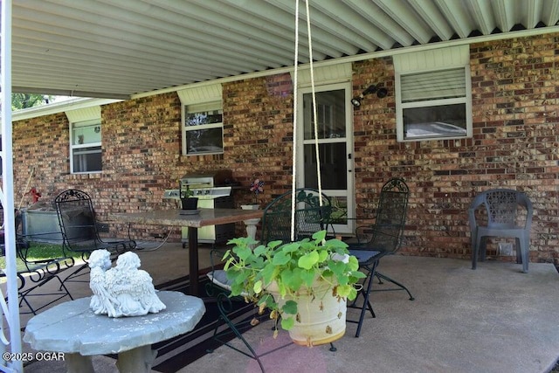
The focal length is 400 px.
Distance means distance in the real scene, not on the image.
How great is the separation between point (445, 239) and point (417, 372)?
10.5 ft

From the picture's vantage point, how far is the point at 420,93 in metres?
5.35

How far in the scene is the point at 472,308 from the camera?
10.6 feet

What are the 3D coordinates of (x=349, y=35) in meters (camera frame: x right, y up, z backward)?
(0.82, 1.77, -4.72)

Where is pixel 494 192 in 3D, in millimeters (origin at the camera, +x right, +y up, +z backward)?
(2531, -72, -4738)

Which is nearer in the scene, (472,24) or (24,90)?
(472,24)

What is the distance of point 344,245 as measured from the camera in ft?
5.32

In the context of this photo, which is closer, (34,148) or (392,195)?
(392,195)

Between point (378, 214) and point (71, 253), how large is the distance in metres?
5.09

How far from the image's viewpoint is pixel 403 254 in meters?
5.34

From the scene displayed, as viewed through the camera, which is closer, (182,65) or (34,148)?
(182,65)

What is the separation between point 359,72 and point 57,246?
6097mm

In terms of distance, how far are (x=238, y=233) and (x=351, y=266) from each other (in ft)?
16.6

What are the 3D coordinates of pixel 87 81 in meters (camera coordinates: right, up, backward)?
(-3.08, 1.68, -6.47)

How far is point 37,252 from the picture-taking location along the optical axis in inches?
264

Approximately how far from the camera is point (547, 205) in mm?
4625

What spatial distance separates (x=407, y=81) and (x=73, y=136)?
23.5 ft

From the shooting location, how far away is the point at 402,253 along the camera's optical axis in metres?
5.35

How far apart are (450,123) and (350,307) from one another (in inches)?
124

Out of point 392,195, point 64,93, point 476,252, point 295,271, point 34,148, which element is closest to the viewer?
point 295,271

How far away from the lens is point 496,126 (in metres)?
4.83

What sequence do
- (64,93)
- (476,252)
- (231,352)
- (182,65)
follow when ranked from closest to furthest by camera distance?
1. (231,352)
2. (476,252)
3. (182,65)
4. (64,93)

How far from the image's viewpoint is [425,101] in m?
5.30
